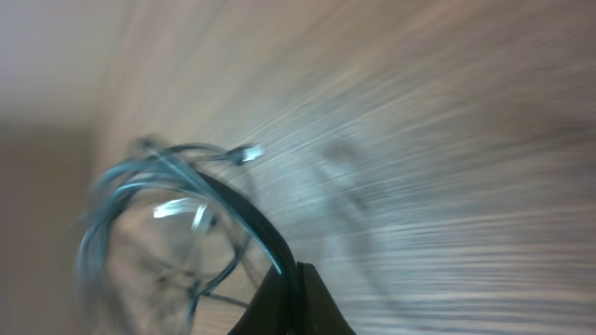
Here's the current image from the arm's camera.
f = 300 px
Prompt: Which has the larger distance to the camera, the spot at pixel (21,305) or the spot at pixel (302,122)? Answer in a sentence.
Response: Between the spot at pixel (21,305) and the spot at pixel (302,122), the greater distance from the camera belongs to the spot at pixel (21,305).

Prompt: Distance from the spot at pixel (21,305) to the spot at pixel (258,21) in mm? Answer in a sentence.
Response: Measured point to point, the spot at pixel (258,21) and the spot at pixel (21,305) are 903 mm apart.

Prompt: How far is the spot at pixel (70,228) from me, looking through this camera in mm? Answer in a sentence.
Response: The image puts the spot at pixel (70,228) at a depth of 813 mm.

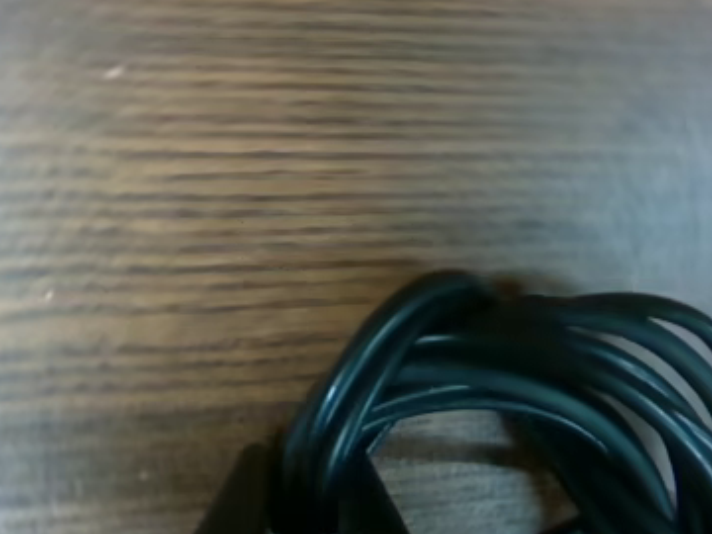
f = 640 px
Prompt: Distance from the spot at pixel (151,481) to the spot at pixel (141,198) in mm? Answer in a sentence.
Response: Measured point to point, the spot at pixel (141,198) and the spot at pixel (151,481) are 45 mm apart.

Prompt: How far is the spot at pixel (141,198) from me, looking through this camera in mm? Answer in a sentence.
Response: The image puts the spot at pixel (141,198) at a depth of 92 mm.

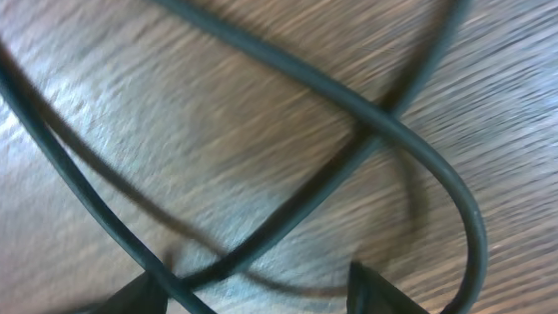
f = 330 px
Prompt: Distance from the spot at pixel (82,282) to the spot at pixel (258,295) in mm? Answer in a sentence.
Response: Measured point to point, the spot at pixel (258,295) and the spot at pixel (82,282) are 56 mm apart.

Prompt: How far is the spot at pixel (258,295) from me, looking through this camera in mm? Answer in a sentence.
Response: The image puts the spot at pixel (258,295) at a depth of 102 mm.

